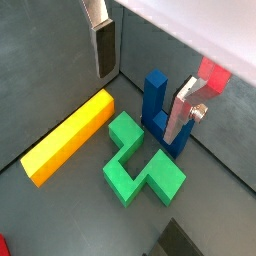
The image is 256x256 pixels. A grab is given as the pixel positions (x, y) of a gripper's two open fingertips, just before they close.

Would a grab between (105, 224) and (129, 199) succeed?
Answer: No

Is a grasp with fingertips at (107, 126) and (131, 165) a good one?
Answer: Yes

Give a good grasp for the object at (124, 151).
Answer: [[109, 196], [129, 172]]

